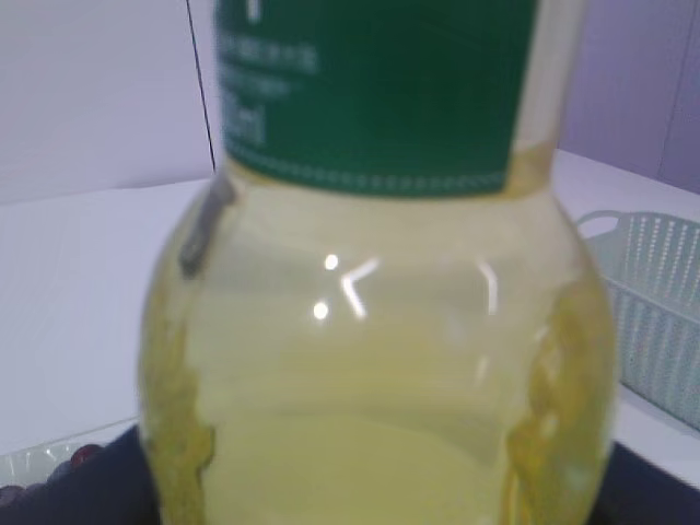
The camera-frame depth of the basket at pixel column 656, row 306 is 36.7 cm.
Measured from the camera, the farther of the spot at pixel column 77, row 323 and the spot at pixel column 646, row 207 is the spot at pixel column 646, row 207.
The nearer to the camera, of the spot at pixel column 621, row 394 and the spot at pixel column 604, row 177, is the spot at pixel column 621, row 394.
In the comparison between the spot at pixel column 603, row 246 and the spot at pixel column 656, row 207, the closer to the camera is the spot at pixel column 603, row 246.
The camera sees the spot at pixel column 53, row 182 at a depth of 85.2 cm.
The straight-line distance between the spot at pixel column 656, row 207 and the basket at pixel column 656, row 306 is 44.9 cm.
